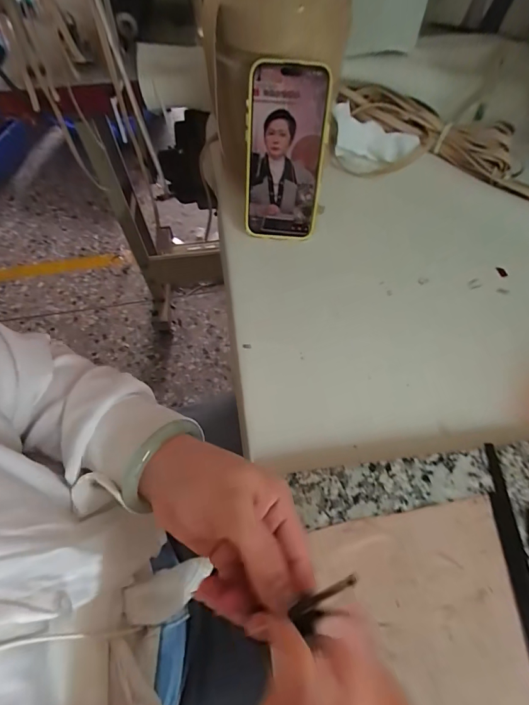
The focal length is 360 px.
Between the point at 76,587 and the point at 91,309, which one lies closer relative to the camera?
the point at 76,587

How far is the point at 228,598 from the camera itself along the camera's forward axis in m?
0.196

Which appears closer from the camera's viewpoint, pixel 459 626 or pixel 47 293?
pixel 459 626

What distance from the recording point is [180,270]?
1.073 meters

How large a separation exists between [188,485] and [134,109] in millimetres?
762

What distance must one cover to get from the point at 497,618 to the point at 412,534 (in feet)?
0.219

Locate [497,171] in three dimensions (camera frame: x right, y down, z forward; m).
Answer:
(0.282, -0.219, 0.437)

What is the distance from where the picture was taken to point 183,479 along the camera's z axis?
8.41 inches

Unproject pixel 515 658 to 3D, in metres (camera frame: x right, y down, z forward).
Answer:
(0.156, 0.191, 0.225)

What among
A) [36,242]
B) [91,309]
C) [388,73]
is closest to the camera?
[388,73]

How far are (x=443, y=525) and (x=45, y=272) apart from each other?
1.592 meters

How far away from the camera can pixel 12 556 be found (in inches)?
7.36

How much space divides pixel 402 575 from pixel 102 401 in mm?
250

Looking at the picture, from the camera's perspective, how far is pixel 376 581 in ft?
0.810

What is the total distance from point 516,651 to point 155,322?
3.655 feet

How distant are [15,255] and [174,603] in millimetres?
1634

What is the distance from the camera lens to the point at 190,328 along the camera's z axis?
1.230m

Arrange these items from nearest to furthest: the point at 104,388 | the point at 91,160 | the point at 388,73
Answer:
the point at 104,388 → the point at 388,73 → the point at 91,160

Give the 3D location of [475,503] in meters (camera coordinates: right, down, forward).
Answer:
(0.157, 0.113, 0.269)

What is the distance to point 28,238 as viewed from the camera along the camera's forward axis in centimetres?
154.1

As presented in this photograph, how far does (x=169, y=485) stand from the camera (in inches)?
8.60

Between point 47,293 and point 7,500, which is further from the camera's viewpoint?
point 47,293

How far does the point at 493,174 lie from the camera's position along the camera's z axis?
0.438 metres
